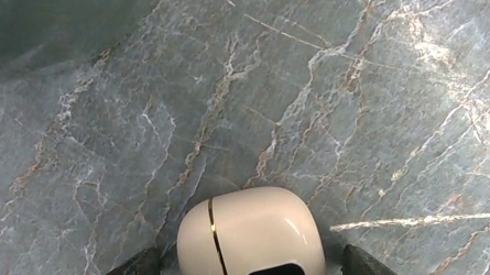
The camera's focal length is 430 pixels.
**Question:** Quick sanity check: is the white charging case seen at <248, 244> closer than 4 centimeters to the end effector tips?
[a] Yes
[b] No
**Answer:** a

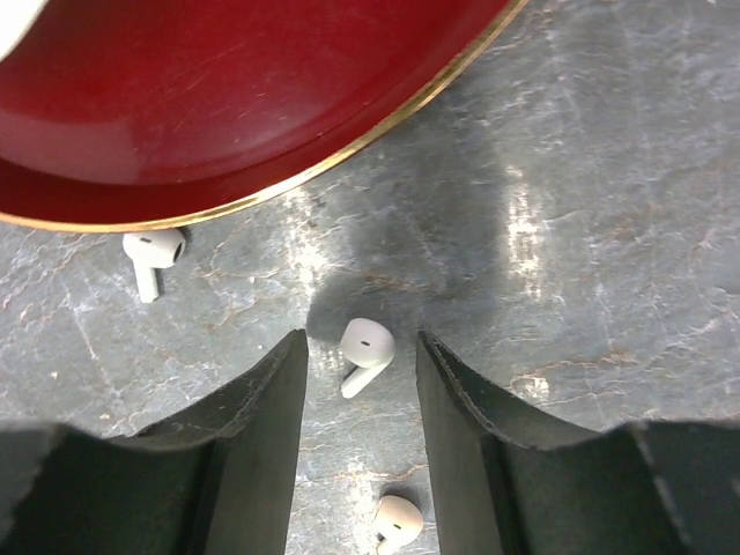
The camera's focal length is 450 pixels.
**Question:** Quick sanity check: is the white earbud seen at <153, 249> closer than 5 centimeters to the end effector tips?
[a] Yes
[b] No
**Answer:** b

